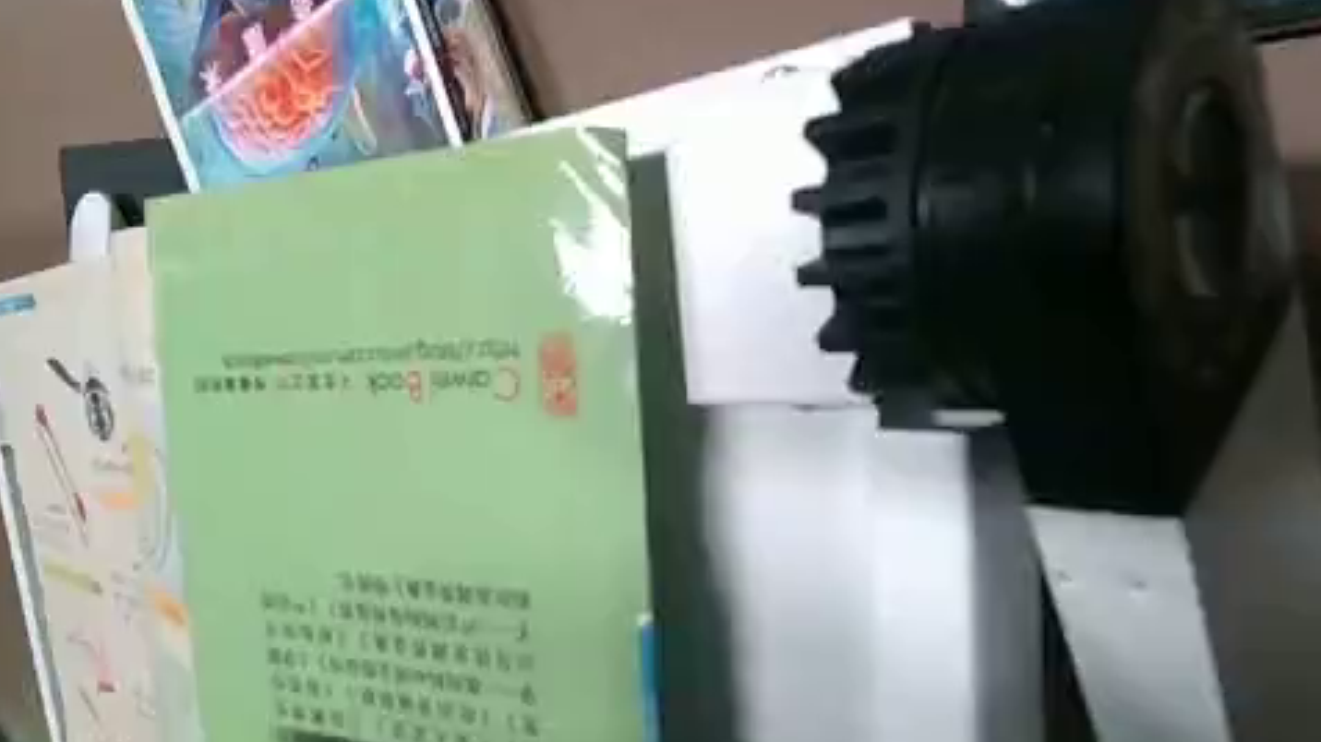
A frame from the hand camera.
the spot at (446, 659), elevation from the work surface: 15 centimeters.
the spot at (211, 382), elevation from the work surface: 16 centimeters.
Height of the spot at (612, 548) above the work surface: 14 centimeters.
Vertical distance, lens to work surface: 23 centimeters.
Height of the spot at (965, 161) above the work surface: 14 centimeters.
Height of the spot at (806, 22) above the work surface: 0 centimeters.
